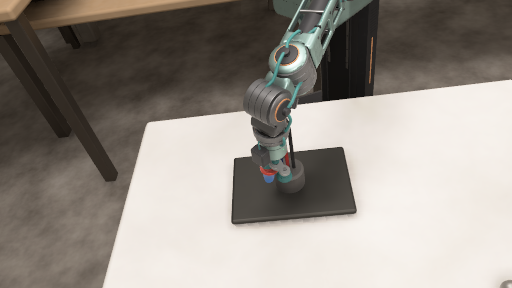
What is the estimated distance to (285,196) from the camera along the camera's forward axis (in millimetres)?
946

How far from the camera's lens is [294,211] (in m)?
0.914

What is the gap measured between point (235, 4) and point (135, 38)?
85.3 cm

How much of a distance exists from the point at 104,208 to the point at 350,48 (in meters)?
1.396

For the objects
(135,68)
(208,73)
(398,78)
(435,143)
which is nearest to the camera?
(435,143)

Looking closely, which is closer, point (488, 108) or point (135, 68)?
point (488, 108)

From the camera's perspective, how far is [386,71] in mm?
2481

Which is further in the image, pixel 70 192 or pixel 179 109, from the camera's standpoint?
pixel 179 109

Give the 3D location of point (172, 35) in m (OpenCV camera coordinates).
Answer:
(-0.644, -0.837, 3.178)

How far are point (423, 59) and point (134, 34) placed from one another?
216.1cm

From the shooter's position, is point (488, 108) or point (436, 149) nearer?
point (436, 149)

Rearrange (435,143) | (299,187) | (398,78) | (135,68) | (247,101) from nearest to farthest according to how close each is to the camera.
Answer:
(247,101) → (299,187) → (435,143) → (398,78) → (135,68)

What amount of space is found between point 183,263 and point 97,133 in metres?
1.810

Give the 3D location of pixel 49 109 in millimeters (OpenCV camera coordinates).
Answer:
(-1169, -195, 2333)

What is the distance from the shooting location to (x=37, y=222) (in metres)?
2.054

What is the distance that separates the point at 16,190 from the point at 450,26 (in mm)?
2816

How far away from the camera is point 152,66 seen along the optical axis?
2909mm

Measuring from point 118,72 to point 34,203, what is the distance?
3.734 feet

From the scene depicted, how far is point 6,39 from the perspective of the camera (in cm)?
202.7

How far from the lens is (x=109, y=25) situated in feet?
11.340

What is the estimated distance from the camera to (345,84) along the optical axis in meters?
1.701

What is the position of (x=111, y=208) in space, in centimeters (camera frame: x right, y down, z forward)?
(-71.8, 32.0, 204.6)

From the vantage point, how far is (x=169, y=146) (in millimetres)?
1147
